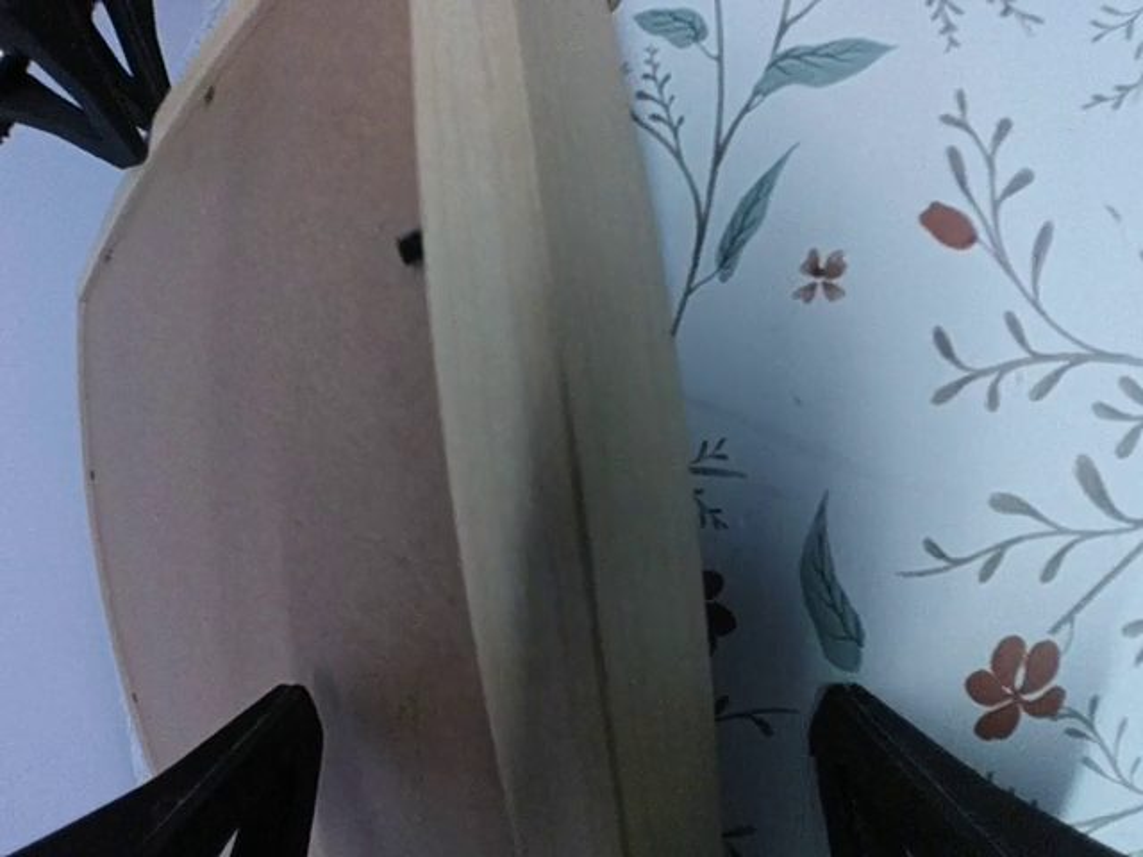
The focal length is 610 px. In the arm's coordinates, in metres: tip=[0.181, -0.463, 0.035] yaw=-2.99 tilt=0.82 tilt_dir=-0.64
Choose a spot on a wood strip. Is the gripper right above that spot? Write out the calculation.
Wood strip: pixel (554, 513)
Going straight down, the gripper lands at: (656, 681)
Offset right in the picture ≈ 0.015 m, ignoring height (the point only appears left of the landing spot because of the viewpoint)
Offset up in the picture ≈ 0.038 m
Picture right, in the arm's axes = (cos(yaw), sin(yaw)) = (cos(-2.99), sin(-2.99)) = (-0.989, -0.151)
Picture up, in the arm's axes = (-sin(yaw), cos(yaw)) = (0.151, -0.989)
Move = offset right × picture right + offset up × picture up = 0.015 × (-0.989, -0.151) + 0.038 × (0.151, -0.989) = (-0.009, -0.040) m
New position = tip + move = (0.181, -0.463) + (-0.009, -0.040) = (0.172, -0.503) m
Distance to move = √((-0.009)² + (-0.040)²) = 0.041 m
Lined up (within 0.02 m)? 0.041 ≥ 0.02, so no
